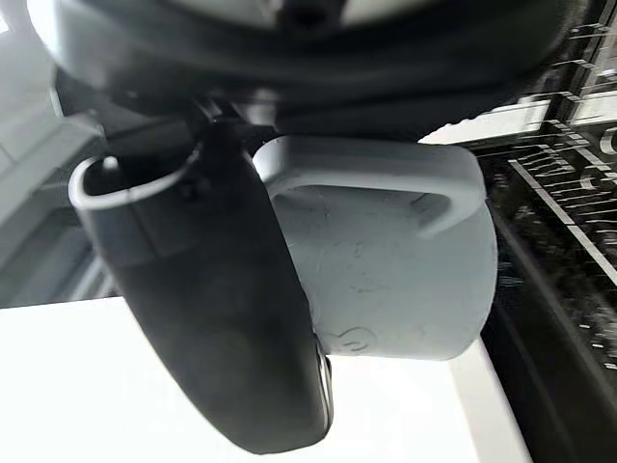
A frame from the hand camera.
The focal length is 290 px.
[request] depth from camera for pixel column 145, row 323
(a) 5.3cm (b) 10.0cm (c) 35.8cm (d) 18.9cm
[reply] (a)
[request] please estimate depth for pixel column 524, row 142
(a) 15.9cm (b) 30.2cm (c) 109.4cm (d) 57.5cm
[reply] (d)
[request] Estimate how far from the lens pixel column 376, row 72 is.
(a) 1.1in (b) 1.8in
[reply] (b)
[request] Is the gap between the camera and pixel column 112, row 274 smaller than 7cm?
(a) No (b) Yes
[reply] (b)
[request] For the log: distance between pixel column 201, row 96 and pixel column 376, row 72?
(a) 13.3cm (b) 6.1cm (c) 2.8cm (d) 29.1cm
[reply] (c)
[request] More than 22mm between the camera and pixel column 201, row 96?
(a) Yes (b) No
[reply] (a)
